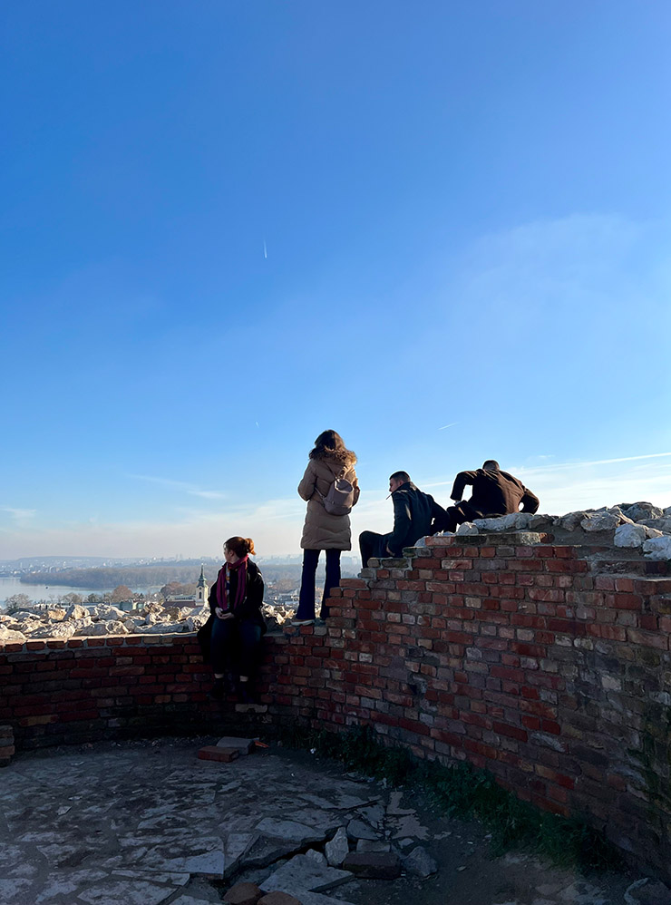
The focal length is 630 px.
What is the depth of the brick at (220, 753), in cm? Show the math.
Edge pixels: (198, 751), (238, 757)
True size ≈ 32.7 cm
Apparent size = √((238 − 198)² + (757 − 751)²) = 40 px
Depth = focal length × true size ÷ apparent size = 630 × 32.7 ÷ 40 = 515.0 cm
